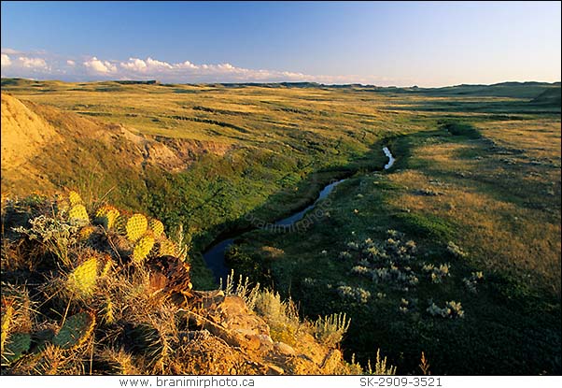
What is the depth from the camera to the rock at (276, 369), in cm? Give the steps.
Edge pixels: (268, 369), (283, 369)
True size across the view ≈ 22.2 cm
Apparent size = 283 − 268 = 15 px
Focal length ≈ 340 px
Depth = focal length × true size / apparent size = 340 × 22.2 / 15 = 503.2 cm
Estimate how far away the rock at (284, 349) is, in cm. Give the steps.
Edge pixels: (274, 344), (295, 354)
True size across the view ≈ 40.1 cm
Apparent size = √((295 − 274)² + (354 − 344)²) = 23 px
Depth = focal length × true size / apparent size = 340 × 40.1 / 23 = 592.8 cm
